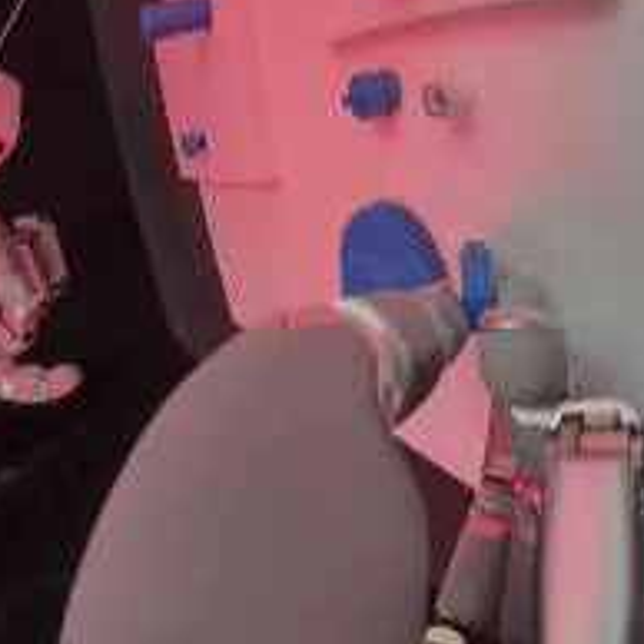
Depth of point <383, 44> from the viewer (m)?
0.152
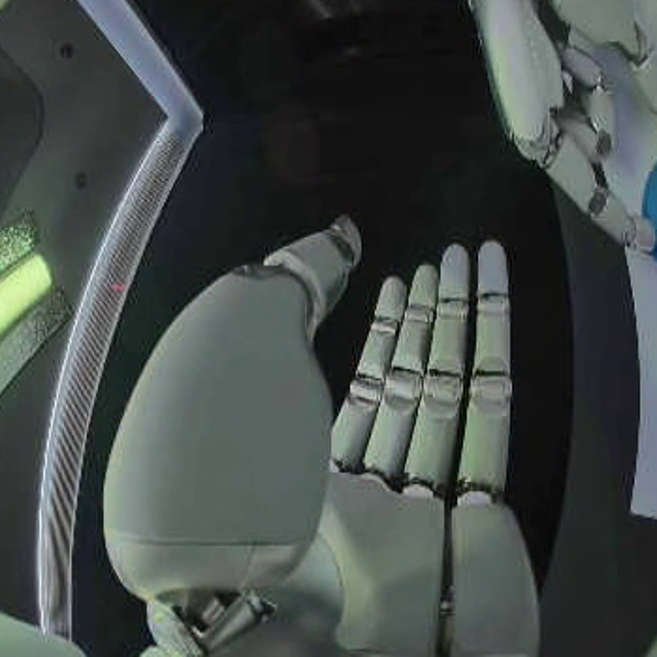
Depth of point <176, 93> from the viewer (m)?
1.344
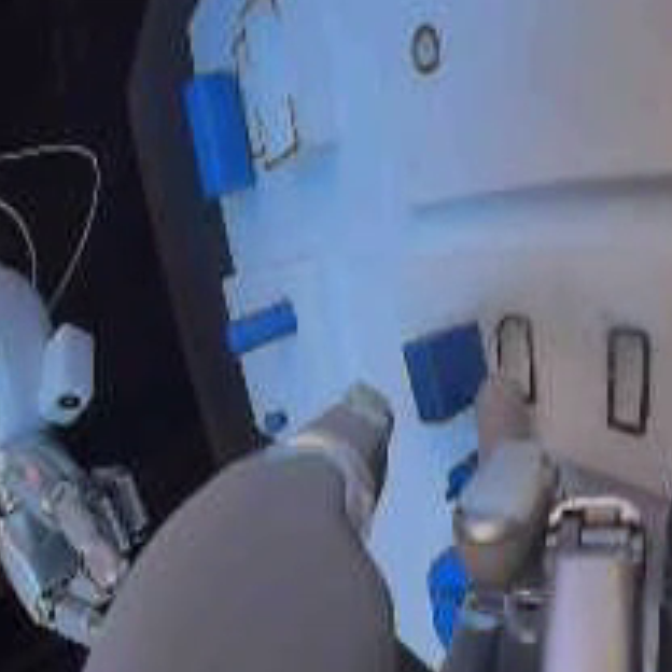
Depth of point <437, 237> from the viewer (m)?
0.151
